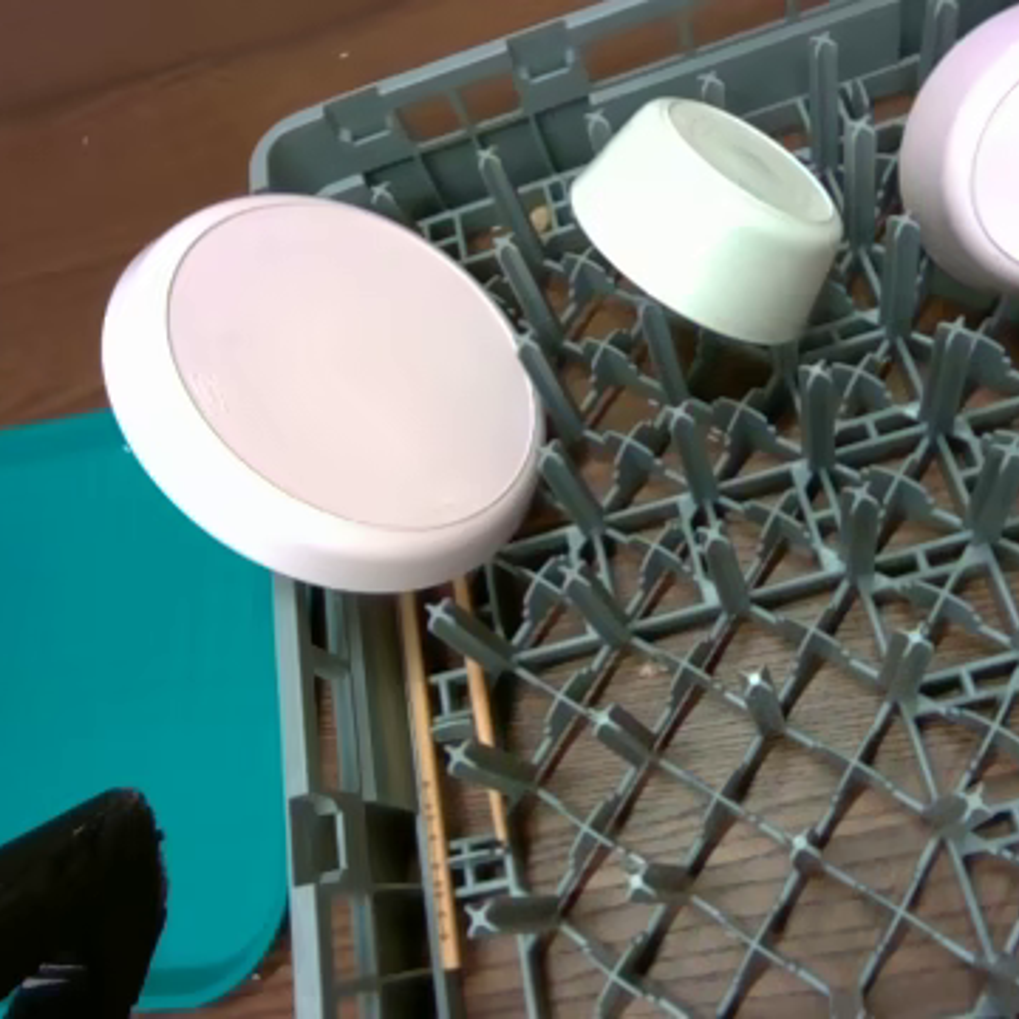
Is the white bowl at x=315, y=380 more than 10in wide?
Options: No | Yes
No
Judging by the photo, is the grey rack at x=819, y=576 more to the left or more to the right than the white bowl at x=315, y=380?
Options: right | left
right
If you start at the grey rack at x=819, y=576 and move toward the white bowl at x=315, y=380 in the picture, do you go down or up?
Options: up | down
up
